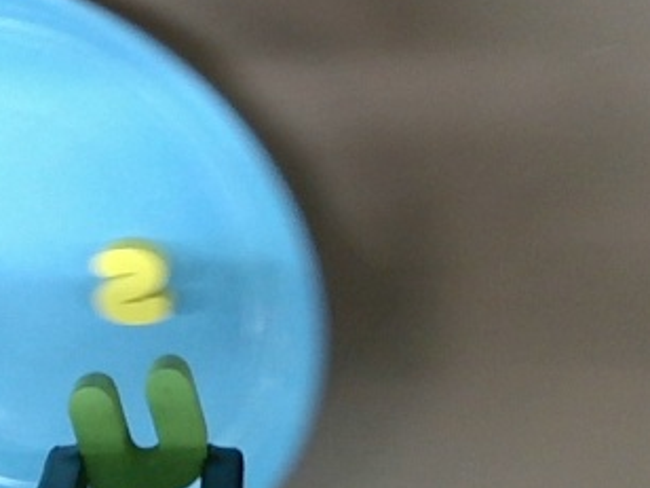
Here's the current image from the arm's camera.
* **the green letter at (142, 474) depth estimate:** 0.153 meters
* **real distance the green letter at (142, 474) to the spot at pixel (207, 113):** 0.085 meters
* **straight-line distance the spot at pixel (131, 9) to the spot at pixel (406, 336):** 0.121 meters
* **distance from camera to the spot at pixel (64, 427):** 0.256 meters
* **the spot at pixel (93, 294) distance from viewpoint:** 0.236 meters
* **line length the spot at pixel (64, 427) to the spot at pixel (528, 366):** 0.142 meters
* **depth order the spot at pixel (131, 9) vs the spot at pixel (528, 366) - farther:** The spot at pixel (528, 366)
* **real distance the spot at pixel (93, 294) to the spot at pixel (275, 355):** 0.057 meters
